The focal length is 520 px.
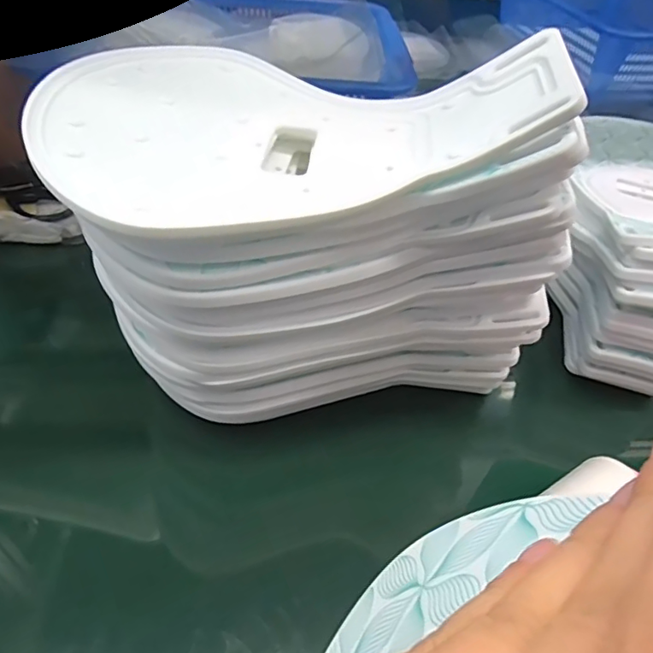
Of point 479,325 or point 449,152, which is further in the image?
point 479,325

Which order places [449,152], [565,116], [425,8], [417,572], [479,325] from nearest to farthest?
[417,572] < [565,116] < [449,152] < [479,325] < [425,8]

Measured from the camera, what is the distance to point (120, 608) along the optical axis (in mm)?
1072

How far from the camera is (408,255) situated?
0.881 feet

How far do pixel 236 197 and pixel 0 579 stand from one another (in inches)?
39.05

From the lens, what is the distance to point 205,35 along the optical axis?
63.1 cm

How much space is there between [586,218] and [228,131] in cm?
29.4

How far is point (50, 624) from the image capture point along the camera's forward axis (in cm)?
99.7

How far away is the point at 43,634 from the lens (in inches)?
38.85

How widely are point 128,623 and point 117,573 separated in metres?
0.106

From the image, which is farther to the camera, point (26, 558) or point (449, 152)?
point (26, 558)

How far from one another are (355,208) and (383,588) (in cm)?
15.8

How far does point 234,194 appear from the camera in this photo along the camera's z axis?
9.43 inches

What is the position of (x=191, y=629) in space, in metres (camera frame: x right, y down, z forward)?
(-0.288, 0.649, 1.114)

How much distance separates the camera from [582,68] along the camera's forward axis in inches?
30.38

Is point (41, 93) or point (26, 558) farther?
point (26, 558)

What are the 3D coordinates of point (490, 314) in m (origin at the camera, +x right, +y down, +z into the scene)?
(0.097, -0.007, 0.308)

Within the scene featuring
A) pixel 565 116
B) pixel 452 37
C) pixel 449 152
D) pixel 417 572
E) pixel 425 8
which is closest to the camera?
pixel 417 572

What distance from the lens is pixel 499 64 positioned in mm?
254

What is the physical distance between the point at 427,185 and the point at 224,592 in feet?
3.758

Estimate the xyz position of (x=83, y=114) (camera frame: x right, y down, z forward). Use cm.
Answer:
(-11.9, -10.4, 25.5)

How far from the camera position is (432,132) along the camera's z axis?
257mm

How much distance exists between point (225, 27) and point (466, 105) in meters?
0.521
